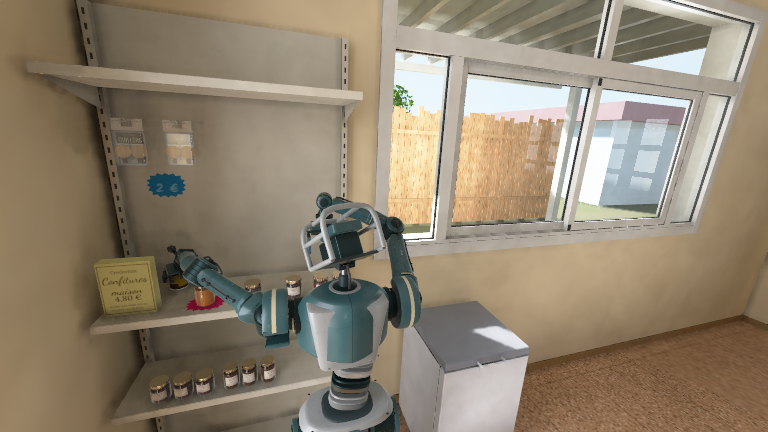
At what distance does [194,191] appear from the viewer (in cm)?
137.9

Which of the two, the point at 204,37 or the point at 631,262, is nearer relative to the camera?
the point at 204,37

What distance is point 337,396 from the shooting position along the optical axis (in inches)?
37.39

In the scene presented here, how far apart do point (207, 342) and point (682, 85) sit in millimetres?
3523

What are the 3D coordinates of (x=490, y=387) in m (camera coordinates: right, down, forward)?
(0.550, 0.886, 1.543)

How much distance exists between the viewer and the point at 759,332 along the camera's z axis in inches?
124.04

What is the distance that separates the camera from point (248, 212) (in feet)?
4.833

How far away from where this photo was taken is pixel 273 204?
1499 millimetres

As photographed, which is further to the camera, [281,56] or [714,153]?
[714,153]

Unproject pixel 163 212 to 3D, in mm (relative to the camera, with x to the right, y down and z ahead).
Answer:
(-1006, -16, 1363)

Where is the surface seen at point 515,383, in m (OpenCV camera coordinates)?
(0.702, 0.895, 1.595)

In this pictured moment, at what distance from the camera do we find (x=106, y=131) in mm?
1204

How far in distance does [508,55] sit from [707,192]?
2351 mm

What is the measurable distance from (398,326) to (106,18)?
1585mm

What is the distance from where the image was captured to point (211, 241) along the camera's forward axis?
1456 millimetres

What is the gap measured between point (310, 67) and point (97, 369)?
152.7 cm

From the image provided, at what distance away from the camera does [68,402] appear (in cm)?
101.6

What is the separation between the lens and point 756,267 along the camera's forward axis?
10.430ft

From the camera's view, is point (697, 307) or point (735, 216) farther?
point (697, 307)

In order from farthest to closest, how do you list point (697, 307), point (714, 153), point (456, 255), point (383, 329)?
point (697, 307), point (714, 153), point (456, 255), point (383, 329)

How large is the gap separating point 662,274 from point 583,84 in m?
1.990

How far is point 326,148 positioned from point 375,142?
0.266m

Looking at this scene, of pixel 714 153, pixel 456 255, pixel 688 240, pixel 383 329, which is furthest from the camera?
pixel 688 240
